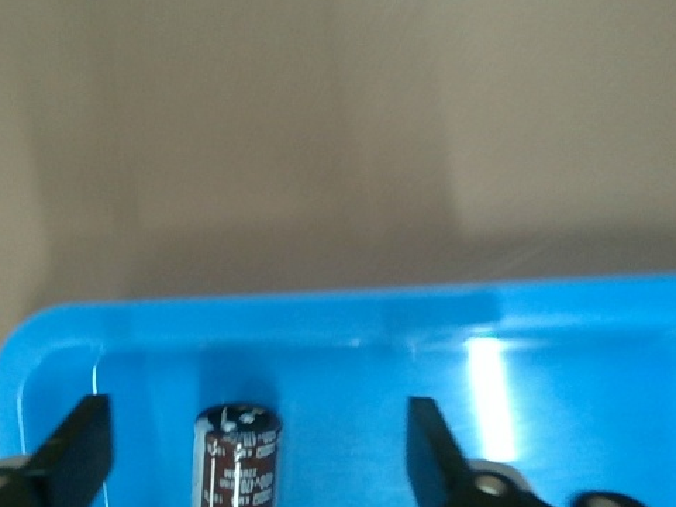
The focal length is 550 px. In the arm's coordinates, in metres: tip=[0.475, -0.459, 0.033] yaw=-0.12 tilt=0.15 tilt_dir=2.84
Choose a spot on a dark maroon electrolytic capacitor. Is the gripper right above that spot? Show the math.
Dark maroon electrolytic capacitor: pixel (237, 479)
Where the gripper would land: (278, 390)
Offset right in the image ≈ -0.011 m
Offset up in the image ≈ -0.025 m
Image right, in the arm's axes = (cos(yaw), sin(yaw)) = (cos(-0.12), sin(-0.12)) = (0.993, -0.120)
Image up, in the arm's axes = (-sin(yaw), cos(yaw)) = (0.120, 0.993)
Move = offset right * image right + offset up * image up = -0.011 * (0.993, -0.120) + (-0.025) * (0.120, 0.993) = (-0.014, -0.024) m
Goal = tip + move = (0.475, -0.459) + (-0.014, -0.024) = (0.461, -0.483) m
Length of the move = sqrt((-0.014)^2 + (-0.024)^2) = 0.028 m
Lined up (within 0.02 m)? 0.028 >= 0.02, so no
